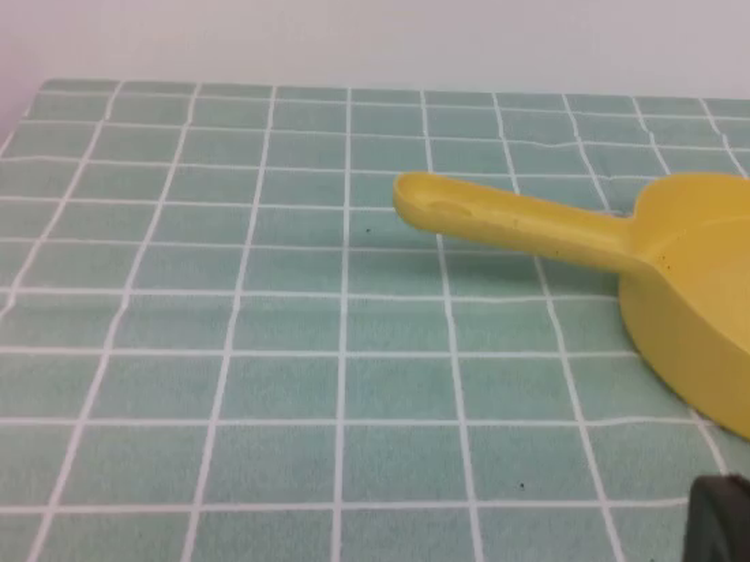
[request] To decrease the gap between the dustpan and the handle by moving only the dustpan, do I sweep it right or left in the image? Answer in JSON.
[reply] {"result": "left"}
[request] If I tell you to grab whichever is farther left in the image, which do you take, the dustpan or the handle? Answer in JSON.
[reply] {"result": "the handle"}
